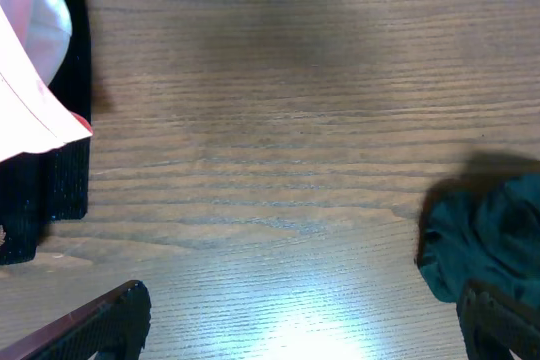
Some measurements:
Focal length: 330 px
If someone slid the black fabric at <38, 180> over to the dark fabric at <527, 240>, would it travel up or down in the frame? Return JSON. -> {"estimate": "down"}
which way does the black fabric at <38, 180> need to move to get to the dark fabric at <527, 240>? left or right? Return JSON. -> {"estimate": "right"}
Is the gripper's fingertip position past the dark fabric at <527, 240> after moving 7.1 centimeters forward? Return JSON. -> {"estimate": false}
